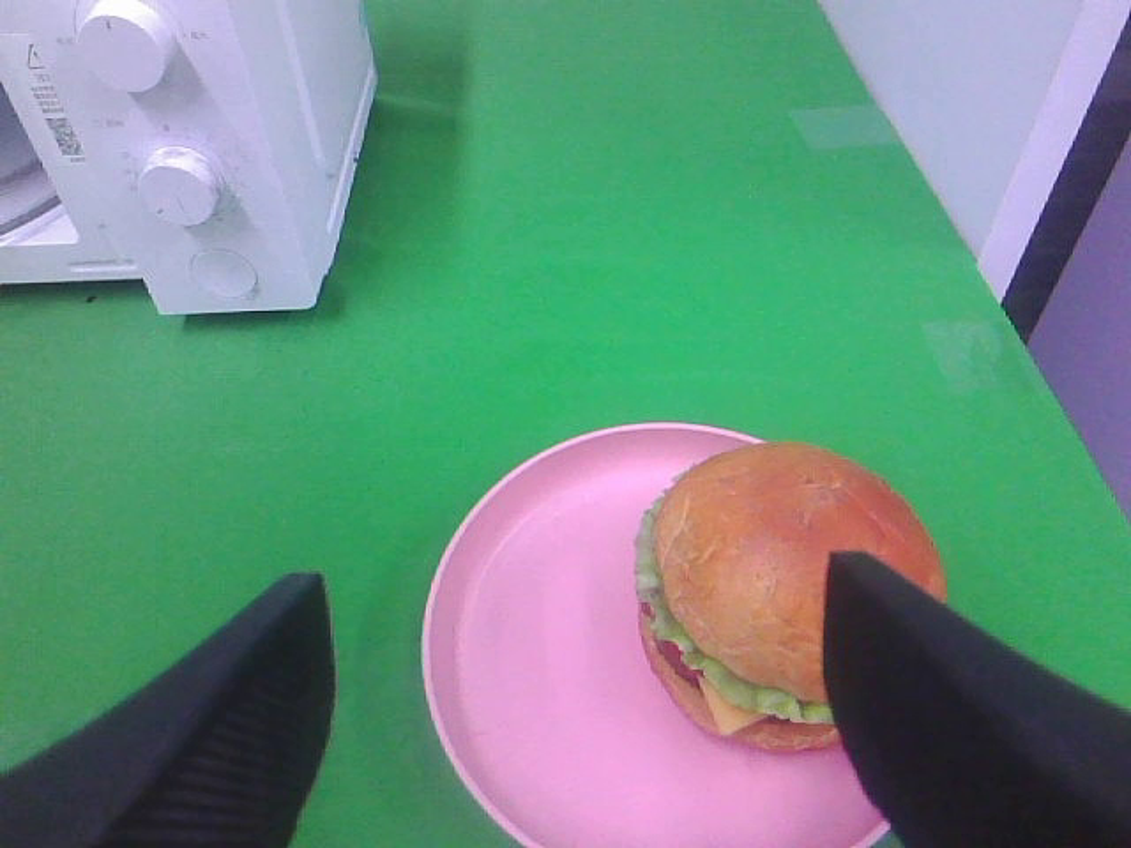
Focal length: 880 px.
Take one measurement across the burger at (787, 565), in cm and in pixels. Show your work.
True span ≈ 12.1 cm
Endpoints: (681, 709), (861, 466)
Span in pixels = √((861 − 681)² + (709 − 466)²) = 302 px
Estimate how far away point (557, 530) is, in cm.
42.8
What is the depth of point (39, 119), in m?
0.429
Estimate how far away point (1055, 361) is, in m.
1.134
